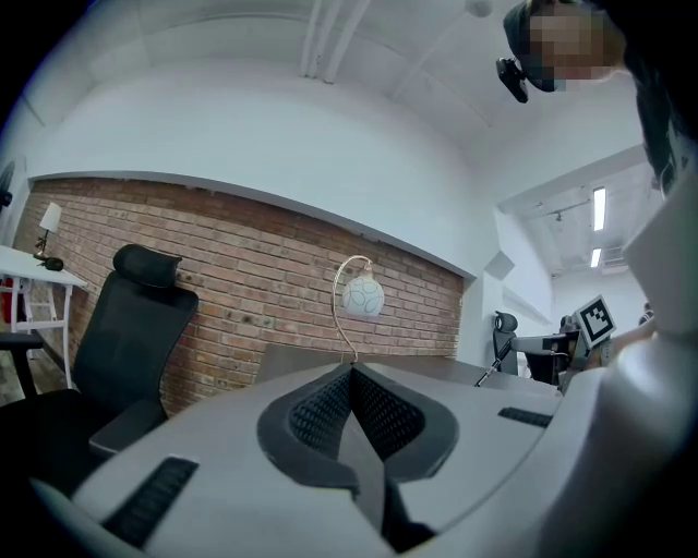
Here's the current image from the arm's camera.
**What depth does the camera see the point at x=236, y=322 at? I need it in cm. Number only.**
66.5

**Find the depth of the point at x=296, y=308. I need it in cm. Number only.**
77.9

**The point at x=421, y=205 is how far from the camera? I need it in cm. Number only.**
101.8

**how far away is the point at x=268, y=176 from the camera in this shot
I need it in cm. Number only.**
67.6

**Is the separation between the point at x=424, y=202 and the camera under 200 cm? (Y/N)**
Y.

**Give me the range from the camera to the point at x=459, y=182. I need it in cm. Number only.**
130.2

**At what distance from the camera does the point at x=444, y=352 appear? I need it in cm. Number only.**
111.9

